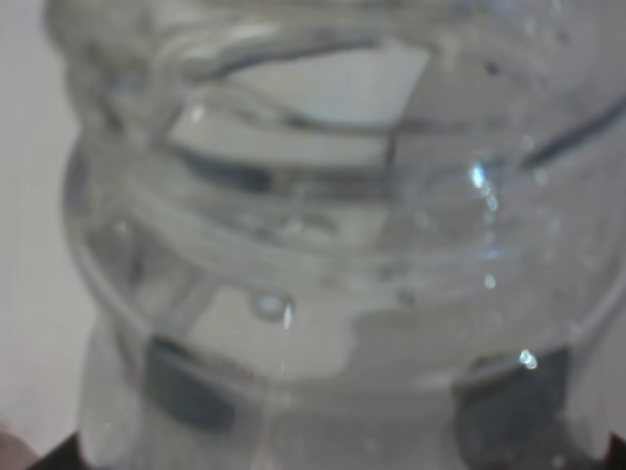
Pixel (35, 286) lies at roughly 11.0 inches from the camera.
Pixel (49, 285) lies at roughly 11.4 inches from the camera.
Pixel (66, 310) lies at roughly 12.3 inches from the camera.
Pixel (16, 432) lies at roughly 13.0 inches from the camera.
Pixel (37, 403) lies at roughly 13.2 inches from the camera.
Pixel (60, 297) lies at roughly 11.9 inches from the camera.
